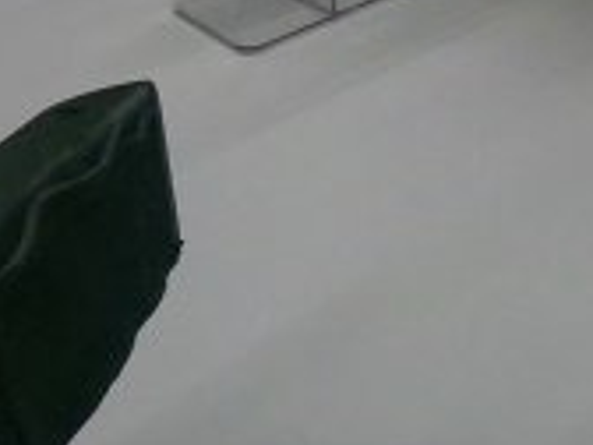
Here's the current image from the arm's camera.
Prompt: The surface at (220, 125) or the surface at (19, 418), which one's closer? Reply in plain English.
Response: The surface at (19, 418) is closer.

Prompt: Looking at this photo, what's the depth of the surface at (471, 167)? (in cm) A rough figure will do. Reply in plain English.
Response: It's 23cm away.

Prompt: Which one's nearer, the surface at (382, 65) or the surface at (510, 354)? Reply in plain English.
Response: The surface at (510, 354).

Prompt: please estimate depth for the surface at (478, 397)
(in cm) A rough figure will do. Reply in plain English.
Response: It's roughly 17cm from the lens.

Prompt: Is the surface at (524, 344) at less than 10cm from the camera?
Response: No

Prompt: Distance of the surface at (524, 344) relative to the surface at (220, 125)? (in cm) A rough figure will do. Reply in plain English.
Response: Around 13cm, point to point.

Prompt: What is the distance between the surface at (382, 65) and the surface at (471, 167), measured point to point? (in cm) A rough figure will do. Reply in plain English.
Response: The distance is about 7cm.

